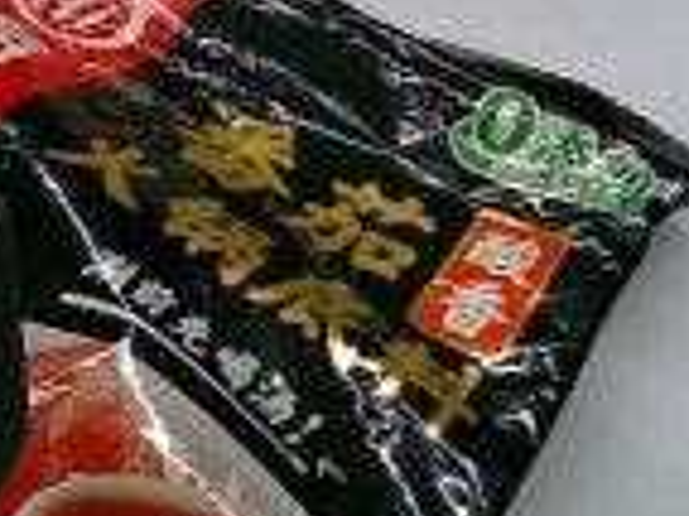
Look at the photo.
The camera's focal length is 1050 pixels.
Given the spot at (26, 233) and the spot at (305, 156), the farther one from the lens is the spot at (305, 156).
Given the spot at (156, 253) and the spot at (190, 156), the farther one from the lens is the spot at (190, 156).
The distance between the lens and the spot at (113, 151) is 16.9 centimetres.
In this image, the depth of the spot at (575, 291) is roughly 17.3 centimetres.
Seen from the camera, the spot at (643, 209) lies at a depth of 18.6 centimetres.
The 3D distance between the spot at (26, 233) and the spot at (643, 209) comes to 10.5 centimetres.
